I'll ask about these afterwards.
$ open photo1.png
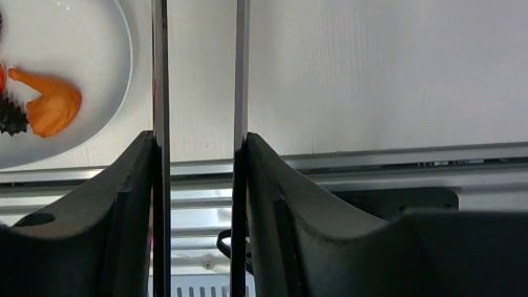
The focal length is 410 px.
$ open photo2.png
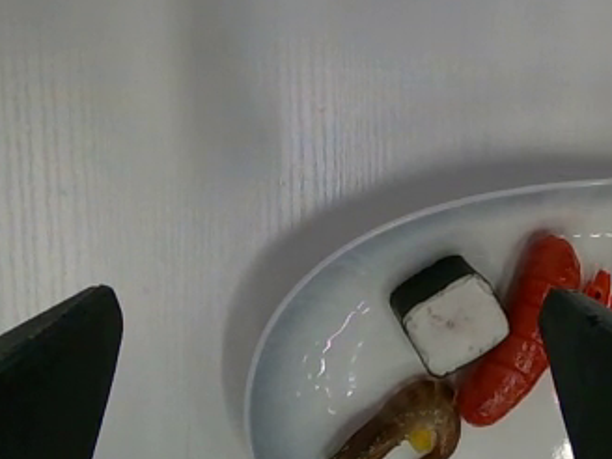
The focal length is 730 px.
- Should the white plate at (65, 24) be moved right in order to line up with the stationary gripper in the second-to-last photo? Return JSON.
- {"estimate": true}
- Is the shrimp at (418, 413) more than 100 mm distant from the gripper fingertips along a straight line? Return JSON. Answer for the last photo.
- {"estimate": true}
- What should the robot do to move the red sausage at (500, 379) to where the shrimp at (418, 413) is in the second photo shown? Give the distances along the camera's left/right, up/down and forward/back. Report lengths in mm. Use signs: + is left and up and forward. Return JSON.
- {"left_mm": 36, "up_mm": -18, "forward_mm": 10}
